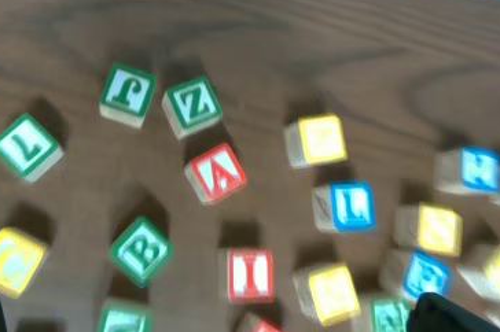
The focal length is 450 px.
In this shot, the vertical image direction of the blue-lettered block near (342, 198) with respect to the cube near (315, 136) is down.
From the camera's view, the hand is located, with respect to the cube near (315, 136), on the left.
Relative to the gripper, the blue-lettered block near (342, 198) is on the right.
